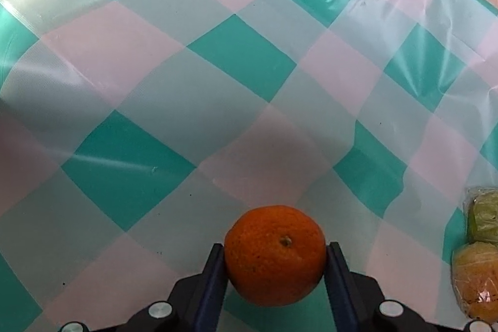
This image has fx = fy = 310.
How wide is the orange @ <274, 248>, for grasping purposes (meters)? 0.037 m
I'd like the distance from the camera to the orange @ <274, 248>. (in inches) 4.1 in
